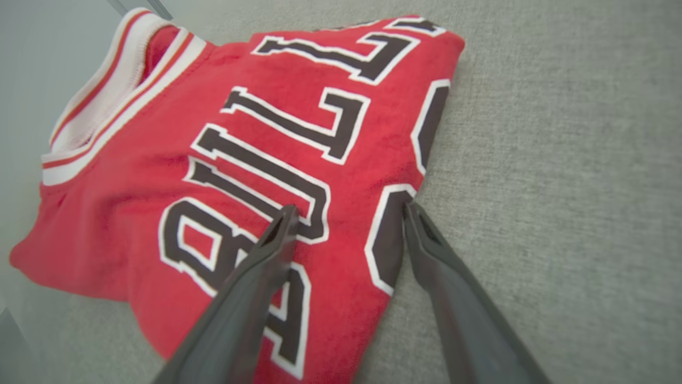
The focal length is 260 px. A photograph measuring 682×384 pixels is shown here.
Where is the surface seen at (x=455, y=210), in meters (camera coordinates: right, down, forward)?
(0.040, 0.007, 0.092)

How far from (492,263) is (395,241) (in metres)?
0.031

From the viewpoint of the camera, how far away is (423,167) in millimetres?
99

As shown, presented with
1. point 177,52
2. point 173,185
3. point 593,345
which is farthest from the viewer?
point 177,52

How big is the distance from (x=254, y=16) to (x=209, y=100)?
0.596ft

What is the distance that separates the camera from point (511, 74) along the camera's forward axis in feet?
0.362

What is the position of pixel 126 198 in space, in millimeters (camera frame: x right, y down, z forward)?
(-92, 3, 108)

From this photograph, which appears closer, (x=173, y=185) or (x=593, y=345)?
(x=593, y=345)

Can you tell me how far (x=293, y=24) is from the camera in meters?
0.203

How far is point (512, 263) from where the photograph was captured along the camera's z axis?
80mm

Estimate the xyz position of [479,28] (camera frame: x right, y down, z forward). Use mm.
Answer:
(70, -83, 131)

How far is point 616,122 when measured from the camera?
0.087 metres

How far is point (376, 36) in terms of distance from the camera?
10.9cm

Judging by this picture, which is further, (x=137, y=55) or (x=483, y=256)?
(x=137, y=55)

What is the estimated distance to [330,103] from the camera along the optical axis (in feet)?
0.337

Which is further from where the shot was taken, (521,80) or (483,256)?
(521,80)

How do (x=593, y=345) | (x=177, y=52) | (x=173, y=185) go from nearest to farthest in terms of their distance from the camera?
(x=593, y=345), (x=173, y=185), (x=177, y=52)

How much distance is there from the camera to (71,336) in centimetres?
14.4

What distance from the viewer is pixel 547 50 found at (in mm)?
110

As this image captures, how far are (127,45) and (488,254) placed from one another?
0.224m

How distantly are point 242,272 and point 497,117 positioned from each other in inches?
4.25

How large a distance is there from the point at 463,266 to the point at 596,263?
0.125ft

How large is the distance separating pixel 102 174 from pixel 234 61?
82mm
